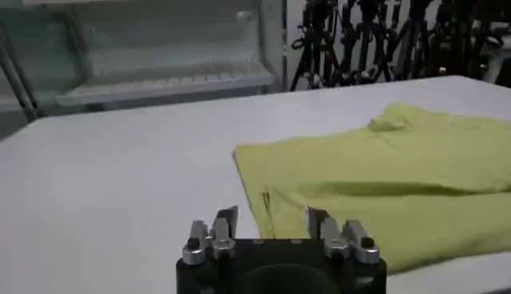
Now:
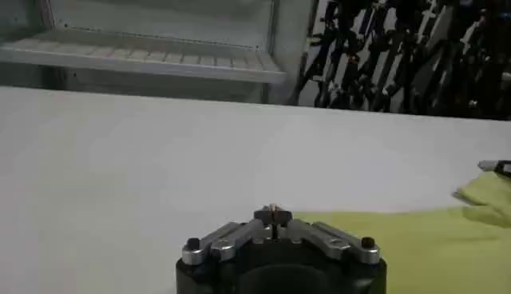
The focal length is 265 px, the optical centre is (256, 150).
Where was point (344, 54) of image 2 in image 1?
[321, 51]
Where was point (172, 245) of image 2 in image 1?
[204, 160]
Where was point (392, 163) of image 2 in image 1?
[334, 114]
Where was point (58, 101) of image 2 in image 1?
[125, 115]
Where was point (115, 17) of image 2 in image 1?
[137, 58]
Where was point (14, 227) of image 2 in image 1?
[132, 162]
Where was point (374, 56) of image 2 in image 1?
[348, 47]
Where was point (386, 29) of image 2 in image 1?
[355, 23]
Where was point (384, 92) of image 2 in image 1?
[364, 74]
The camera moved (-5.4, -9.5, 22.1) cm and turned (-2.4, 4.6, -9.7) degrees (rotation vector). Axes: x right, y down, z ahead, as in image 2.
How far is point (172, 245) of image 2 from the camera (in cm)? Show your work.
In image 1: (204, 160)
Lens distortion: small
With the camera's turn undone = (204, 160) rotated by (2.4, -4.6, 9.7) degrees = (182, 138)
Disparity in y = 138 - 245 = -107 px
Pixels from centre = 138 - 150 = -12 px
Depth = (focal length * move down - pixels from centre * move ahead) / disparity = (265 * (-9.5) - (-12) * 22.1) / (-107) = (-2517.5 - (-265.2)) / (-107) = -2252.3 / (-107) = 21.0 cm
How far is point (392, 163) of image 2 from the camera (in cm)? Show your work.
In image 1: (334, 114)
Lens distortion: small
With the camera's turn undone = (334, 114) rotated by (2.4, -4.6, 9.7) degrees = (318, 115)
Disparity in x = 318 - 392 = -74 px
Pixels from centre = 318 - 256 = 62 px
Depth = (focal length * move right - pixels from centre * move ahead) / disparity = (265 * (-5.4) - 62 * 22.1) / (-74) = (-1431 - 1370.2) / (-74) = -2801.2 / (-74) = 37.9 cm
